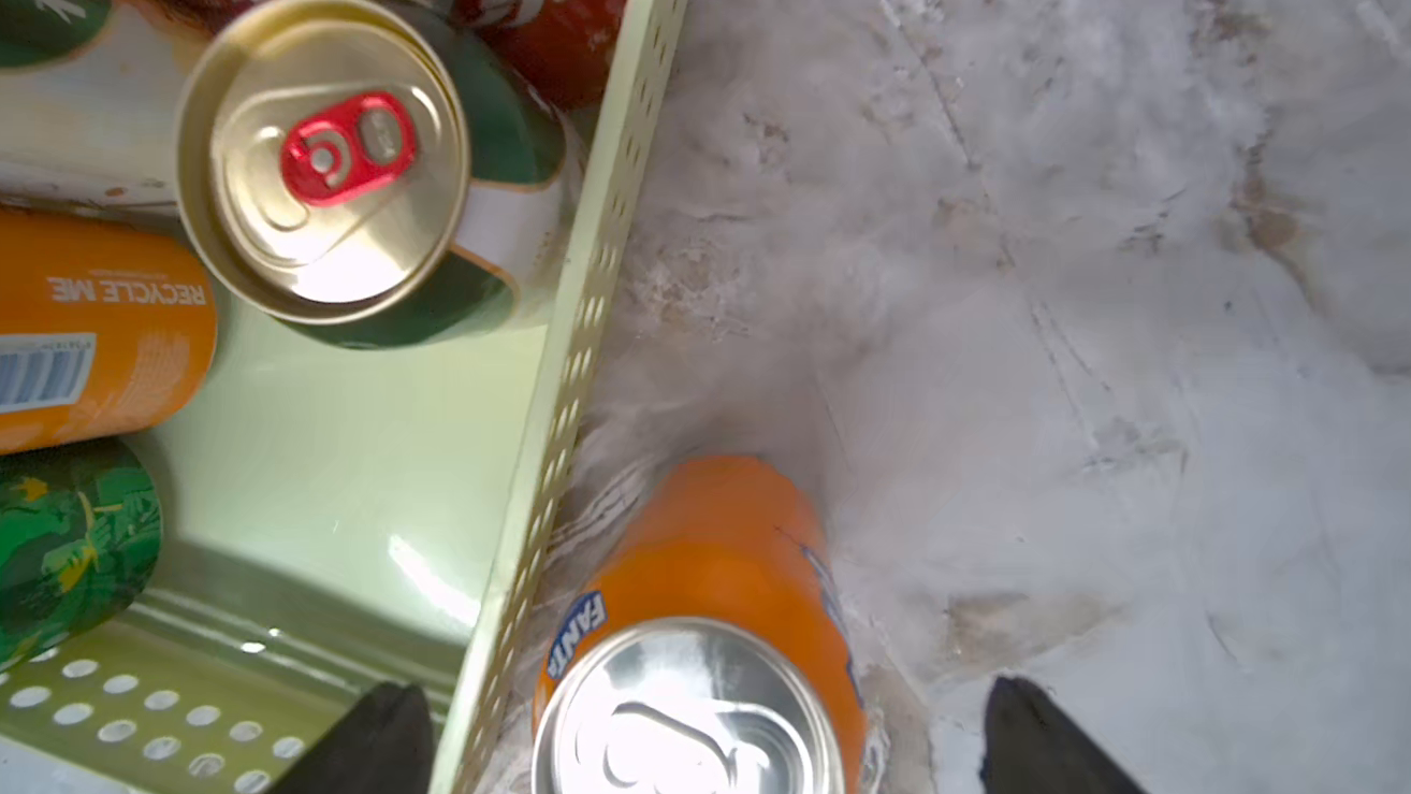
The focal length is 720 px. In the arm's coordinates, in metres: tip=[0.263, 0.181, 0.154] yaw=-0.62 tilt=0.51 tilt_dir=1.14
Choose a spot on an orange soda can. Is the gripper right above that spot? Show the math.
Orange soda can: pixel (694, 737)
Spot straight below the gripper: (729, 626)
Offset right in the picture ≈ -0.006 m
Offset up in the picture ≈ -0.018 m
Picture right, in the arm's axes = (cos(yaw), sin(yaw)) = (cos(-0.62), sin(-0.62)) = (0.814, -0.581)
Picture up, in the arm's axes = (-sin(yaw), cos(yaw)) = (0.581, 0.814)
Move = offset right × picture right + offset up × picture up = -0.006 × (0.814, -0.581) + (-0.018) × (0.581, 0.814) = (-0.015, -0.011) m
New position = tip + move = (0.263, 0.181) + (-0.015, -0.011) = (0.248, 0.170) m
Distance to move = √((-0.015)² + (-0.011)²) = 0.019 m
Lined up (within 0.02 m)? 0.019 < 0.02, so yes
